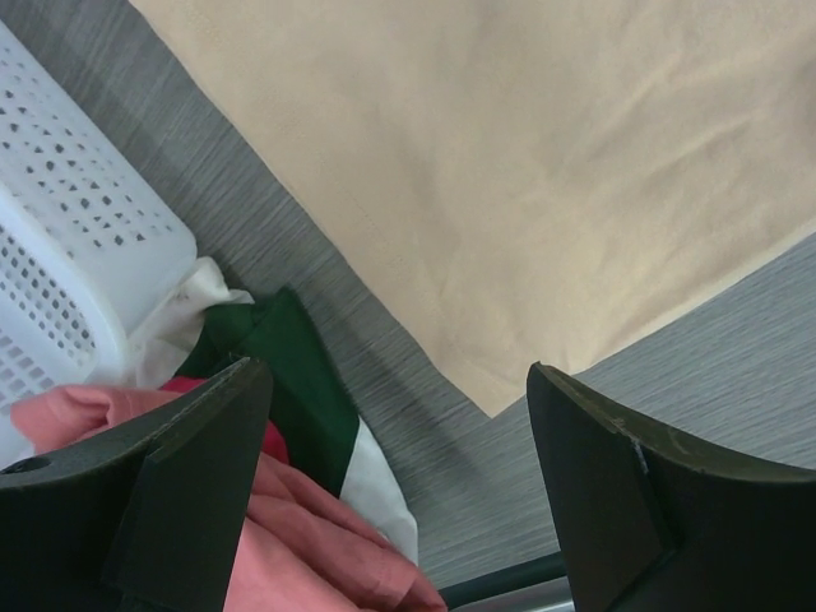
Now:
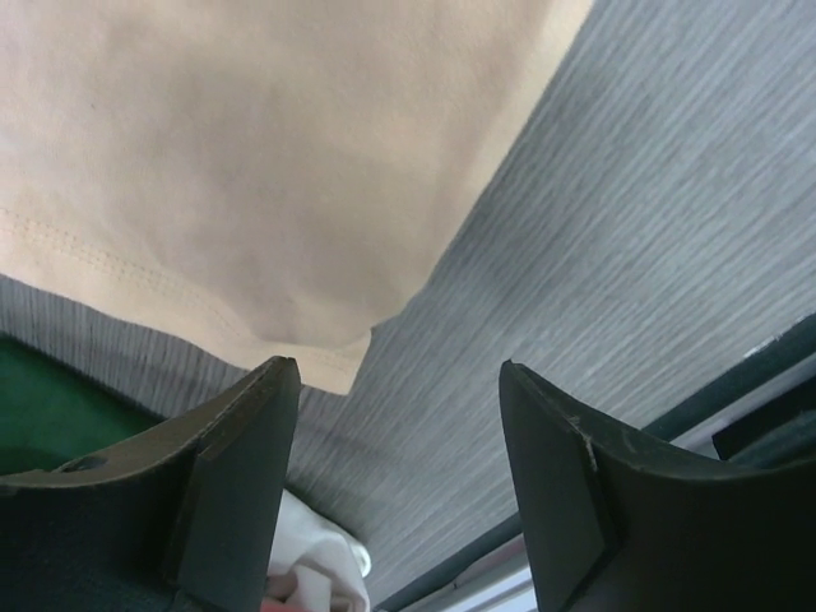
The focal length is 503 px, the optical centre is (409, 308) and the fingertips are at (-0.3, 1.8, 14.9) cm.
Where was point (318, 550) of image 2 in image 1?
[395, 523]
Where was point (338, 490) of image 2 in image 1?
[422, 489]
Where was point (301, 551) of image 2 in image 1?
[387, 519]
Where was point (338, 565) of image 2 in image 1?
[404, 543]
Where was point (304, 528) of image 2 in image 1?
[397, 503]
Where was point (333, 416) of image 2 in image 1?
[464, 430]
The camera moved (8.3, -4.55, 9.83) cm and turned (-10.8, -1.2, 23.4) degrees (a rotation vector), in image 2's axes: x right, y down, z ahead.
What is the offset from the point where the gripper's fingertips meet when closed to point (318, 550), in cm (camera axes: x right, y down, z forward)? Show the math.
Match in image 1: (395, 523)
Lens distortion: small
Corrected for the turn = (395, 523) rotated by (10.8, 1.2, -23.4) degrees = (469, 407)
Disparity in x = 469 - 318 = 151 px
Pixels from centre = 469 - 409 = 60 px
Depth = (focal length · move right - pixels from centre · move ahead) / disparity = (503 · 8.3 - 60 · 9.83) / 151 = (4174.9 - 589.8) / 151 = 3585.1 / 151 = 23.7 cm
Right of the camera = (x - centre x) · depth / focal length = (318 - 409) · 23.7 / 503 = -4.3 cm
Down from the camera = (y - centre y) · depth / focal length = (550 - 308) · 23.7 / 503 = 11.4 cm
From the fingertips = (right, down, depth) - fingertips = (-4.3, 11.4, 23.7) - (-0.3, 1.8, 14.9) = (-4.0, 9.6, 8.8) cm
If I closed now, would that point be between the fingertips? no
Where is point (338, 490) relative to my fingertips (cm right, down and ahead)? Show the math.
Match in image 1: (422, 489)
Lens distortion: small
Corrected for the turn = (422, 489) rotated by (10.8, 1.2, -23.4) degrees = (481, 369)
Disparity in x = 481 - 338 = 143 px
Pixels from centre = 481 - 409 = 72 px
Depth = (focal length · move right - pixels from centre · move ahead) / disparity = (503 · 8.3 - 72 · 9.83) / 143 = (4174.9 - 707.76) / 143 = 3467.14 / 143 = 24.2 cm
Right of the camera = (x - centre x) · depth / focal length = (338 - 409) · 24.2 / 503 = -3.4 cm
Down from the camera = (y - centre y) · depth / focal length = (490 - 308) · 24.2 / 503 = 8.8 cm
From the fingertips = (right, down, depth) - fingertips = (-3.4, 8.8, 24.2) - (-0.3, 1.8, 14.9) = (-3.1, 7.0, 9.3) cm
If I closed now, would that point be between the fingertips? no
